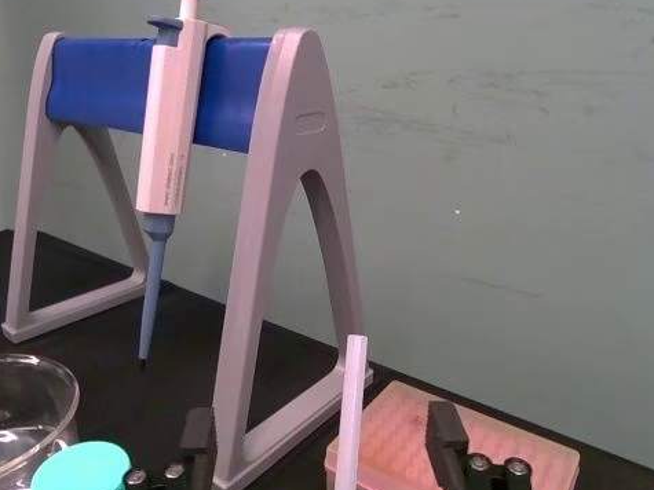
- How far is the point at (x=561, y=481) from where the picture was taken?
- 29.3 cm
- The point at (x=342, y=103) is how far from the camera?
- 73.1 cm
- please estimate depth for the point at (x=318, y=227)
- 37.3 cm
- How far is the point at (x=176, y=252) from me, looking through this camera?
- 101.0 cm
- I'd like the distance from the camera to the point at (x=273, y=416).
- 38.5 cm
